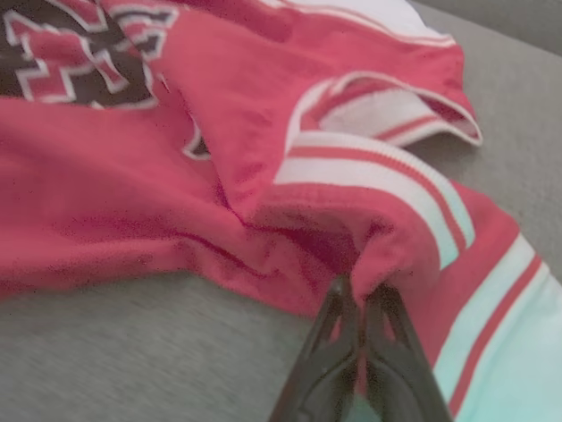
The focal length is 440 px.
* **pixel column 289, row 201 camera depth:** 12.5 cm
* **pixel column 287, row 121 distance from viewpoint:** 17.0 cm
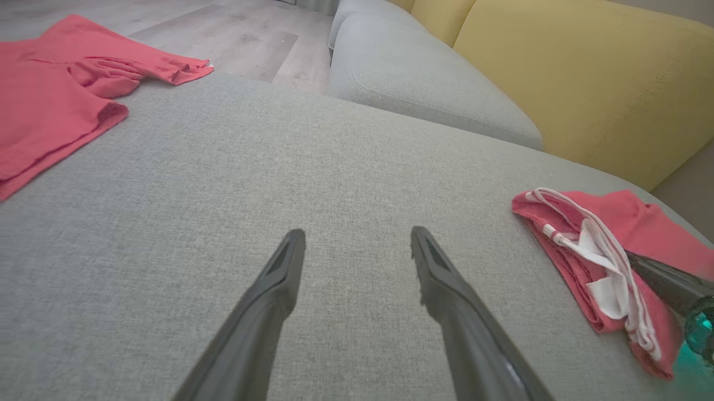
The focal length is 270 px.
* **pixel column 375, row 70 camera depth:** 65.5 cm
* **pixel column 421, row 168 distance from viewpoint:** 29.4 cm
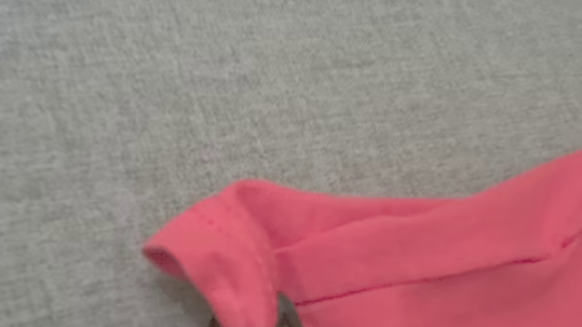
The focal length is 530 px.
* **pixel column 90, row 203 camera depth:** 9.6 cm
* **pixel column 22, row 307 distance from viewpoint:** 8.4 cm
